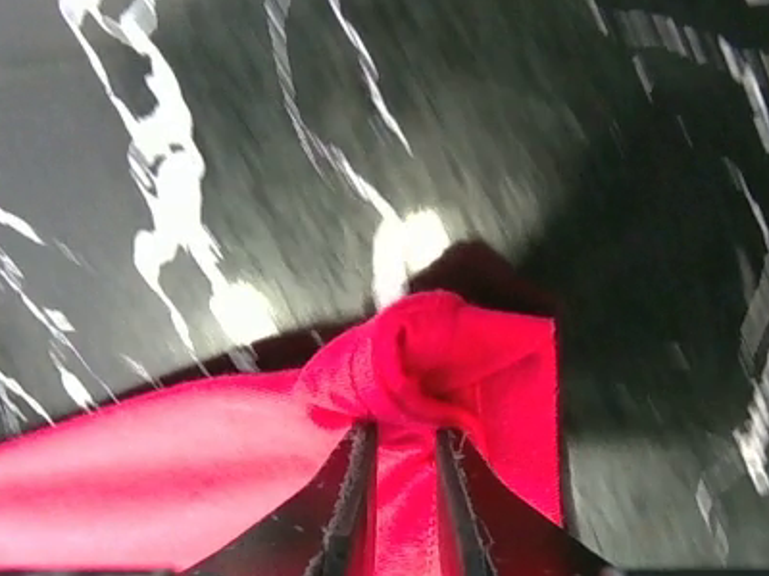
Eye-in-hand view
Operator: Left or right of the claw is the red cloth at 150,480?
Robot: left
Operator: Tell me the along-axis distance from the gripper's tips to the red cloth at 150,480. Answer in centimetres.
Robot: 1.2
